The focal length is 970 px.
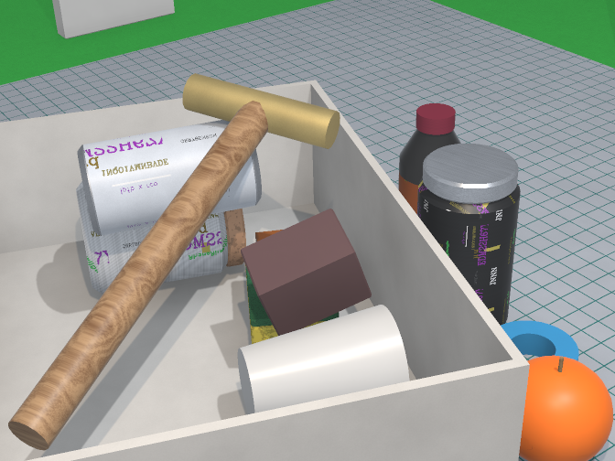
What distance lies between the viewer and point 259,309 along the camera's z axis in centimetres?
67.6

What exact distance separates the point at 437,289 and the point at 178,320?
0.748 feet

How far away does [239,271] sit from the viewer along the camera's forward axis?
791 mm

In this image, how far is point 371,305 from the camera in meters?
0.745

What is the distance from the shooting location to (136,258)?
57.3 centimetres

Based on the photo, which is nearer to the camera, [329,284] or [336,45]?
[329,284]

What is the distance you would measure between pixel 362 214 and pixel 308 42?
0.563 metres

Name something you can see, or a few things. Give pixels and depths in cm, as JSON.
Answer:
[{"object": "cup", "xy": [323, 360], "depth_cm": 59.8}, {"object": "jar", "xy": [474, 216], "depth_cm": 64.9}, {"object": "block", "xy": [306, 273], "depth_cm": 63.0}]

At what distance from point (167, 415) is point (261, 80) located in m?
0.580

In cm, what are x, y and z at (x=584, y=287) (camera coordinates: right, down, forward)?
(21.8, 4.5, 76.4)

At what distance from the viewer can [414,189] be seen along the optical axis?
75.9 centimetres

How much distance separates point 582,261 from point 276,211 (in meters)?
0.268

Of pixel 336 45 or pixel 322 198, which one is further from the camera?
pixel 336 45

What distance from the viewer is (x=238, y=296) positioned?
76.0 centimetres

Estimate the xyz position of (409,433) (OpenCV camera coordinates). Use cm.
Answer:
(5.3, 10.5, 50.1)

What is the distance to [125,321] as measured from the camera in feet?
1.805

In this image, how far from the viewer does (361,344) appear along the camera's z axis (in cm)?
60.3

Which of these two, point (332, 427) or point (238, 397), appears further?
point (238, 397)
